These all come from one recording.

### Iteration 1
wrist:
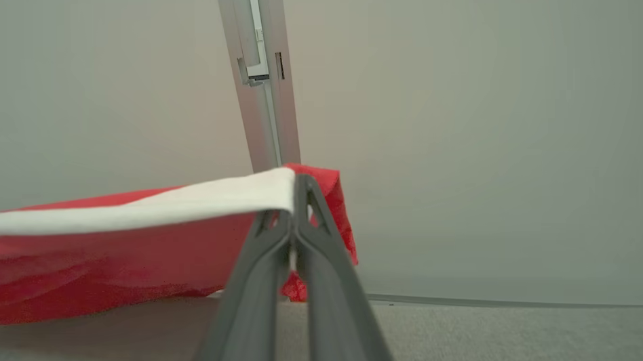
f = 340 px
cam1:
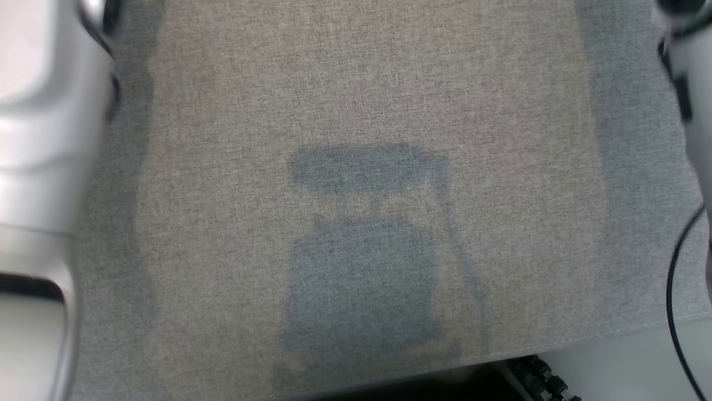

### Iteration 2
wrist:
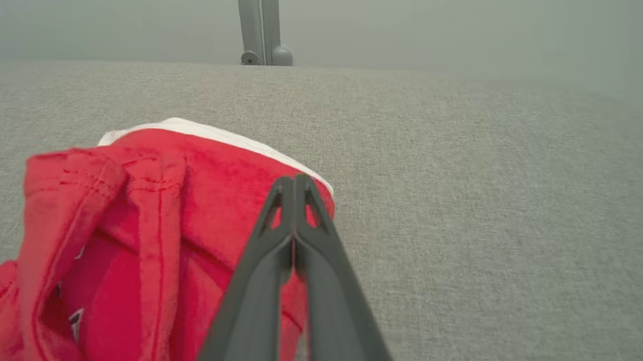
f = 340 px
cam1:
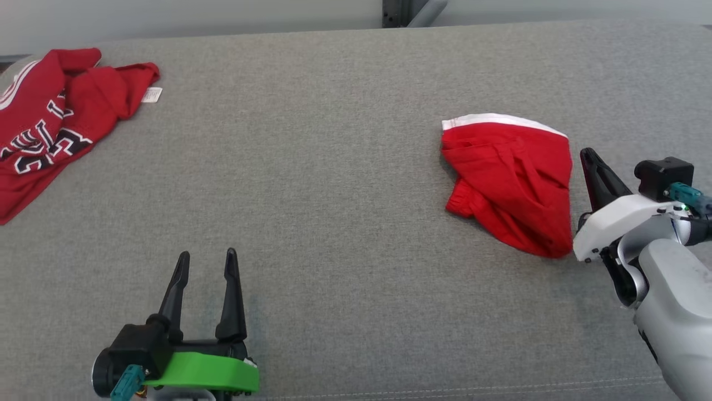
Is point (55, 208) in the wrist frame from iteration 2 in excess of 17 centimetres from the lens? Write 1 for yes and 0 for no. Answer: 0
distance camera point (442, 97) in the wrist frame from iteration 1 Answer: 45.0 centimetres.
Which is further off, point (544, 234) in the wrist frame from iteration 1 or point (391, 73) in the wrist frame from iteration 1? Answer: The farther one is point (544, 234) in the wrist frame from iteration 1.
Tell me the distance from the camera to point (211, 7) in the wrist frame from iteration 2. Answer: I'd say 57.7 centimetres.
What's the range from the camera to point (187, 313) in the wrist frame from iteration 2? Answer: Estimated at 12.2 centimetres.
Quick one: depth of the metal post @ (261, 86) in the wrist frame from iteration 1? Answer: Roughly 45.5 centimetres from the viewpoint.
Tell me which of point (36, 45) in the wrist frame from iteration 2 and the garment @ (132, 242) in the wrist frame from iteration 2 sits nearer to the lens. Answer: Should be the garment @ (132, 242) in the wrist frame from iteration 2.
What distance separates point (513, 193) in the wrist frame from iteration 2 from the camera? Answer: Close to 23.5 centimetres.
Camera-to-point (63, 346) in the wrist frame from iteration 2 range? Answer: 10.6 centimetres from the camera.
